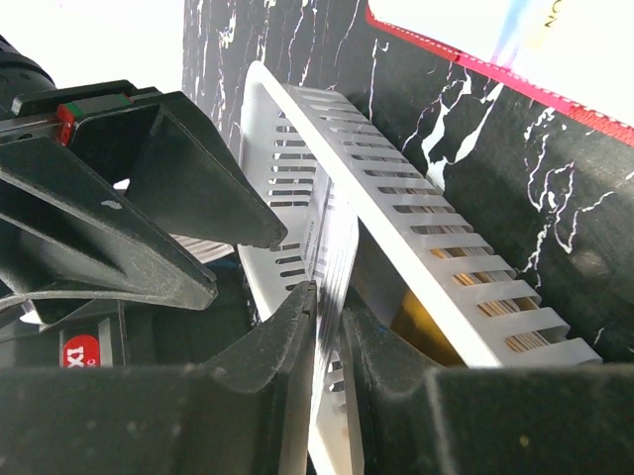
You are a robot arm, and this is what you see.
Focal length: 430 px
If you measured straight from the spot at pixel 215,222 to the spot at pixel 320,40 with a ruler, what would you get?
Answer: Just about 10.6cm.
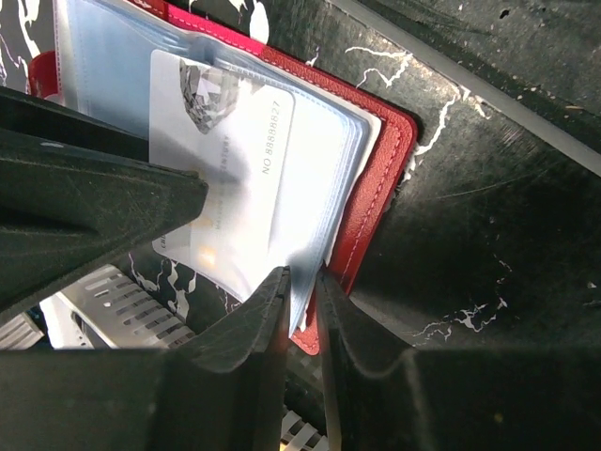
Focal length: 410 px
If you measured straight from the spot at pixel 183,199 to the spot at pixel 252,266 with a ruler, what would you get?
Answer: Just about 4.4cm.
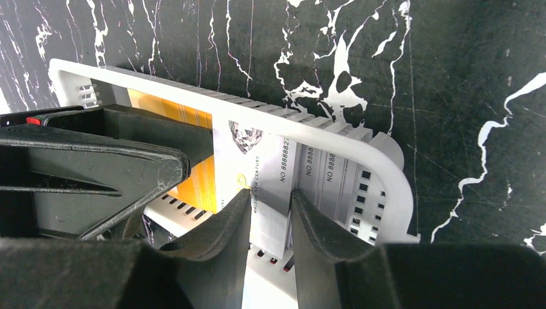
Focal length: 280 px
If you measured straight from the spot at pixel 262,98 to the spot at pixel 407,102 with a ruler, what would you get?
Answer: Just about 7.6cm.
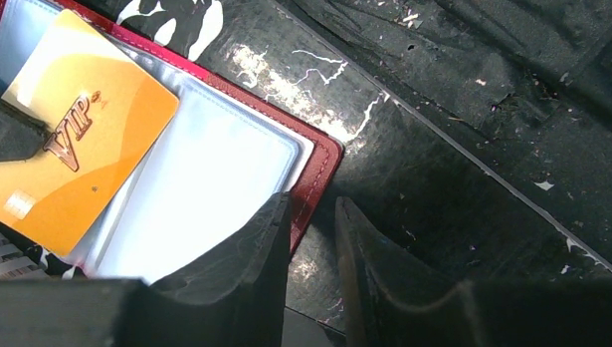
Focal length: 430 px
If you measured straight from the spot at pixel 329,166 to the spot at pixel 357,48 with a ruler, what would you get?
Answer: Just about 4.4cm.
